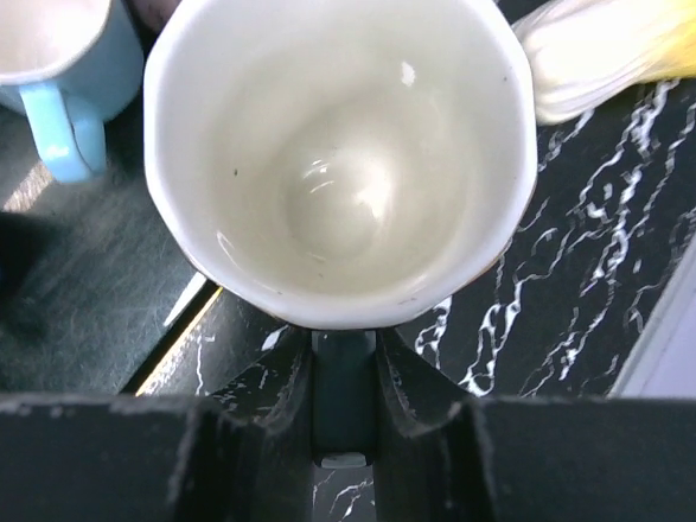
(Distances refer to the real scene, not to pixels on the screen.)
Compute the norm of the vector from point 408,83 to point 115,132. 22.9 cm
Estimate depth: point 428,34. 11.4 cm
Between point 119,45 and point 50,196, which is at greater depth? Point 50,196
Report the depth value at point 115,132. 28.9 cm
